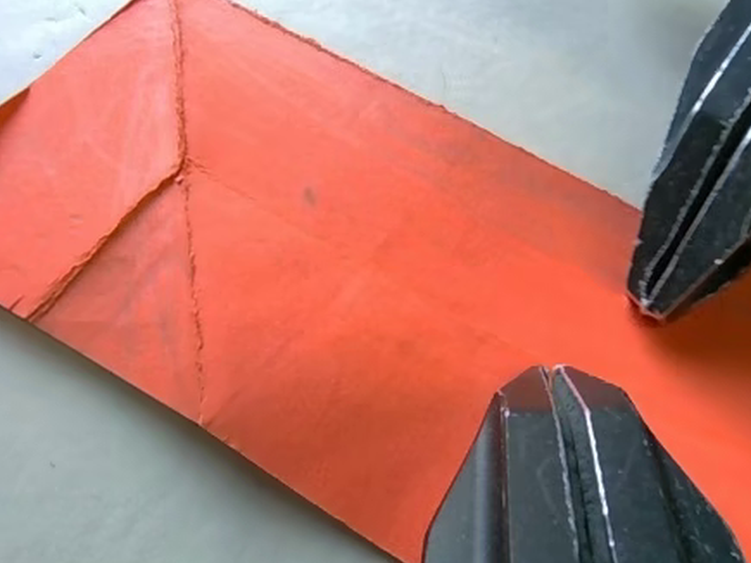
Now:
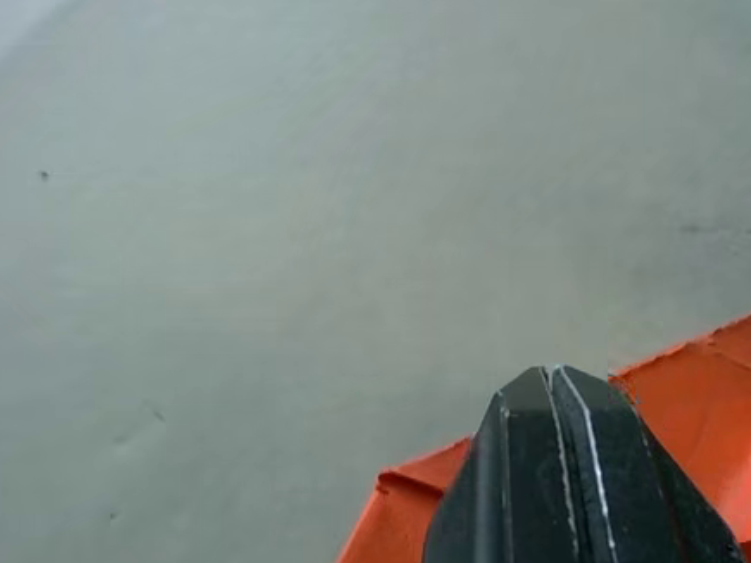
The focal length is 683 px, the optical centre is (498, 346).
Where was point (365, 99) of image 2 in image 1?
out of view
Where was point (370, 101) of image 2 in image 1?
out of view
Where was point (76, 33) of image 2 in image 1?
out of view
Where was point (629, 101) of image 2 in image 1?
out of view
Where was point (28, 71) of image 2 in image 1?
out of view
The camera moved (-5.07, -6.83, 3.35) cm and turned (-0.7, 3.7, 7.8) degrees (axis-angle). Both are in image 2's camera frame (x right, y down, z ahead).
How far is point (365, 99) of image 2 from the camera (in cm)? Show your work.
Match in image 1: out of view, so can't triangulate
Depth by eye ≈ 13.8 cm
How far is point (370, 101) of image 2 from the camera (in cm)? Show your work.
Match in image 1: out of view, so can't triangulate
Depth by eye ≈ 13.8 cm
